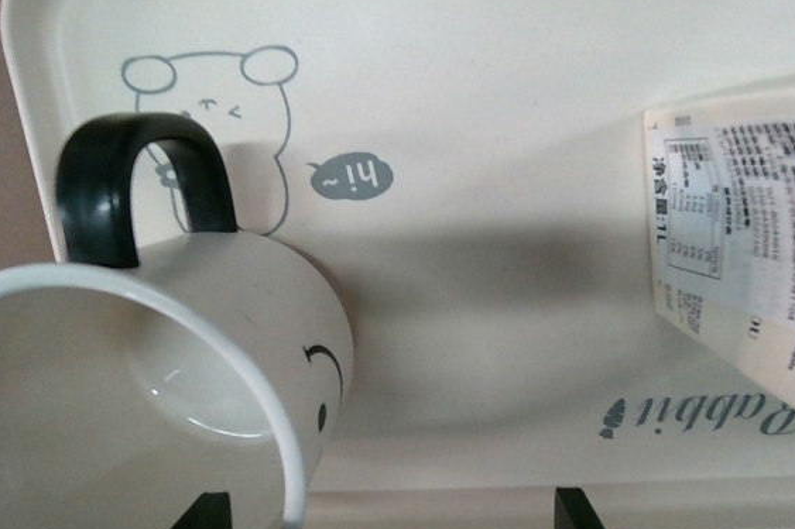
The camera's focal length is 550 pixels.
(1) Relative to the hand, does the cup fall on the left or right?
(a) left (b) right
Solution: (a)
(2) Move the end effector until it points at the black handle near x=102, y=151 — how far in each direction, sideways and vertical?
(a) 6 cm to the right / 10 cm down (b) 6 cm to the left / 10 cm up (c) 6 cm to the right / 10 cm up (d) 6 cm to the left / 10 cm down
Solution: (b)
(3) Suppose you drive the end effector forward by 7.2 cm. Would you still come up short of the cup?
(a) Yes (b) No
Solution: (b)
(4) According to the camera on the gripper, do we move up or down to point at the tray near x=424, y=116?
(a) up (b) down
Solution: (a)
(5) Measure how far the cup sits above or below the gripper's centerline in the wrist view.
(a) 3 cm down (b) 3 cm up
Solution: (b)
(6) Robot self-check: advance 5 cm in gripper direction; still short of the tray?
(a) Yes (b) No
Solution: (b)
